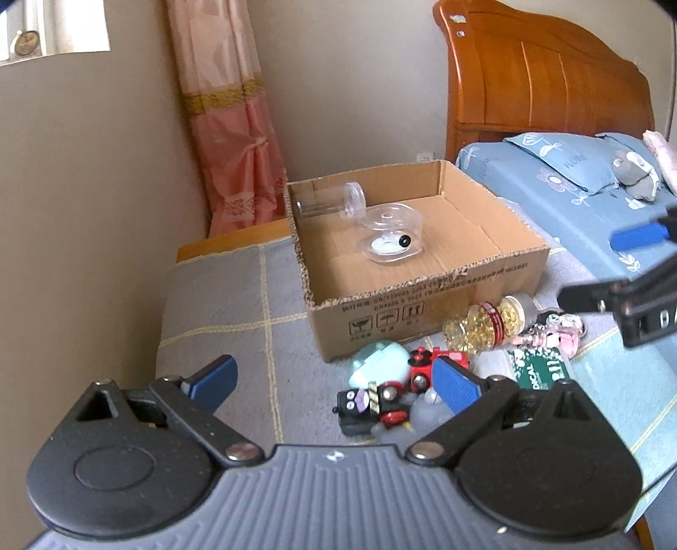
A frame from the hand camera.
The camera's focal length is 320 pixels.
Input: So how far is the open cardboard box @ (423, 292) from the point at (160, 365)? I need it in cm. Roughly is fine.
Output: approx. 27 cm
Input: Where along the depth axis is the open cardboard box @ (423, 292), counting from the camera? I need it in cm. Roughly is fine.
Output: approx. 25 cm
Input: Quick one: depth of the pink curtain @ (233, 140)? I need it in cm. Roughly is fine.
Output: approx. 75 cm
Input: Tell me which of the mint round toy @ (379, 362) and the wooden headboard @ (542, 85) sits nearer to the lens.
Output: the mint round toy
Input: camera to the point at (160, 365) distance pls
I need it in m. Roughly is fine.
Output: approx. 0.29 m
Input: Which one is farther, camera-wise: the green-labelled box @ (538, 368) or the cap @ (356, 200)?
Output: the cap
